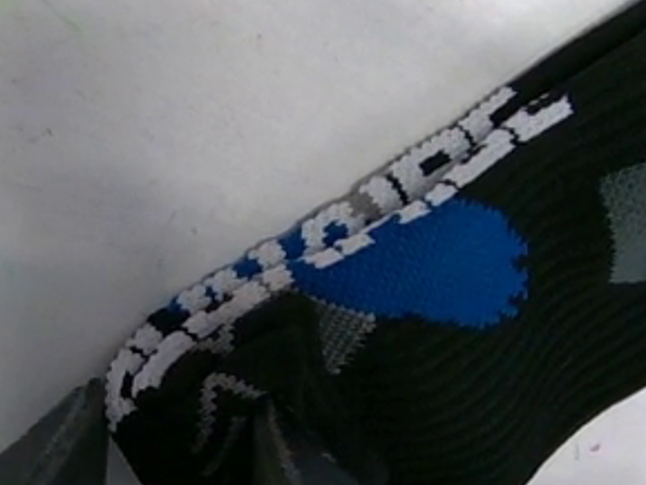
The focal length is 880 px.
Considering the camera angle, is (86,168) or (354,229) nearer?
(86,168)

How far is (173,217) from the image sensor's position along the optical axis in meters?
0.15

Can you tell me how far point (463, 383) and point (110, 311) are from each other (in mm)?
68

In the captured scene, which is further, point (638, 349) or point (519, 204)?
point (638, 349)

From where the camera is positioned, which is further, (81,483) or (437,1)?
(437,1)

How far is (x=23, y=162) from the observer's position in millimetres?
129

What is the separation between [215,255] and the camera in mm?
153

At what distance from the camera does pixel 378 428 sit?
0.17m

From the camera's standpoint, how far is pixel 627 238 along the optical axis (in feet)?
0.59

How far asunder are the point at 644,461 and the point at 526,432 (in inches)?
3.17

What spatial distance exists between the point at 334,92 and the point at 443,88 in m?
0.02

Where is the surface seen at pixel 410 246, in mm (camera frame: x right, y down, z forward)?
(15, 1, 156)

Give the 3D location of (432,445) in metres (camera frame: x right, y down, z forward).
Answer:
(0.021, 0.039, 0.170)

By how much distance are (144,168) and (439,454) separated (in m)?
0.08

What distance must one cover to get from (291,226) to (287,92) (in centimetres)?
2.4

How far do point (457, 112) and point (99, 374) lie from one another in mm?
82

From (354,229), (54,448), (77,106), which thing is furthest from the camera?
(354,229)

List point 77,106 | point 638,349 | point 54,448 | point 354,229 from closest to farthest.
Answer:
point 54,448
point 77,106
point 354,229
point 638,349

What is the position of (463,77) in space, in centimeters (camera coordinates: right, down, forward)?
(2.5, -3.0, 16.8)

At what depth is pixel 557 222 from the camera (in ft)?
0.56

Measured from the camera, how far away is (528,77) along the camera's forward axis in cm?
17.2

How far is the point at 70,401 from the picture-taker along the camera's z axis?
0.13 m

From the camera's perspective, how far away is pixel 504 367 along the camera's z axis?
0.569 feet
